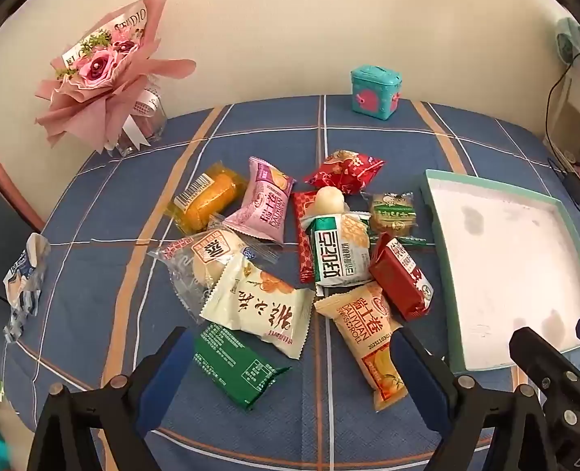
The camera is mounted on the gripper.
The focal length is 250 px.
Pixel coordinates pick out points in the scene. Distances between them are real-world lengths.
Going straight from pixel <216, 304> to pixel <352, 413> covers 5.8 inches.
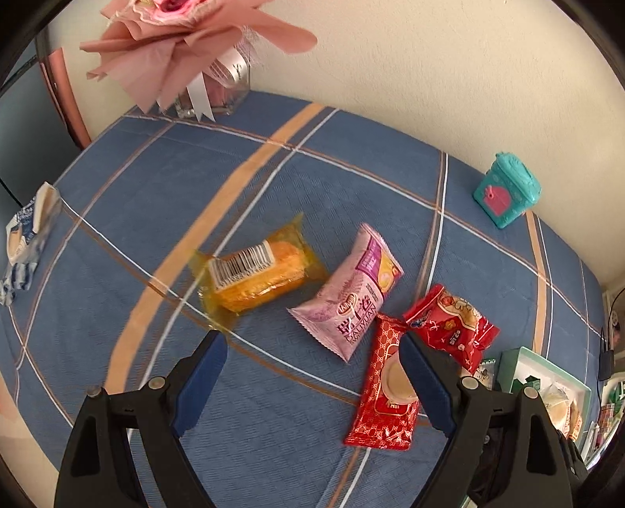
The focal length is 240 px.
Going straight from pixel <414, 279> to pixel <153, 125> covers 18.9 inches.
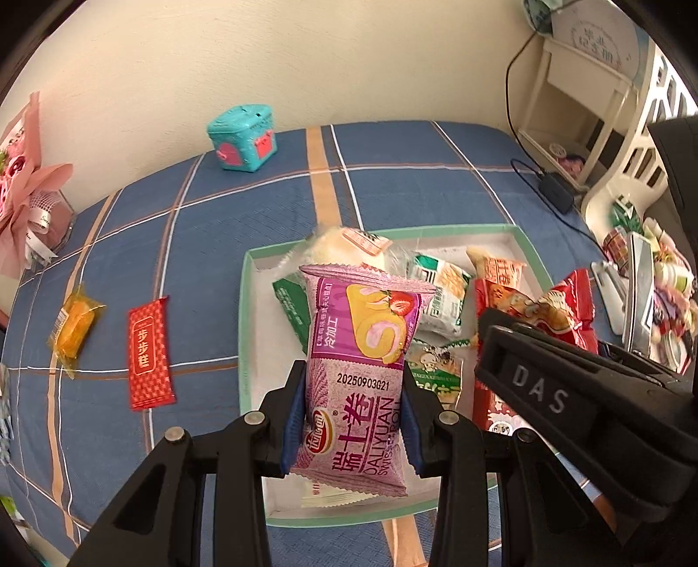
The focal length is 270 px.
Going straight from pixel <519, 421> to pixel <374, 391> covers 6.2 inches.
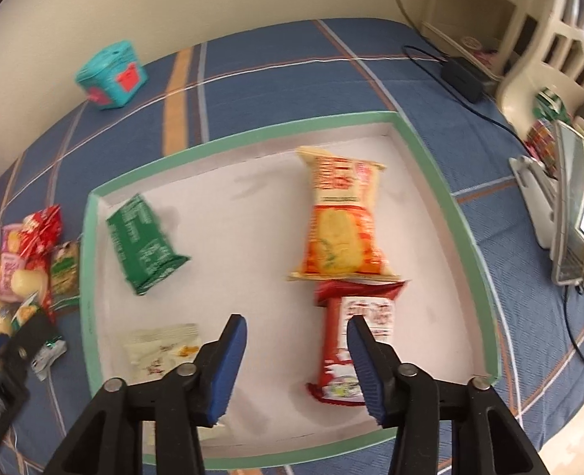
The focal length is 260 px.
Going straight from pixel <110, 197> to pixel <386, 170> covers 10.1 inches.
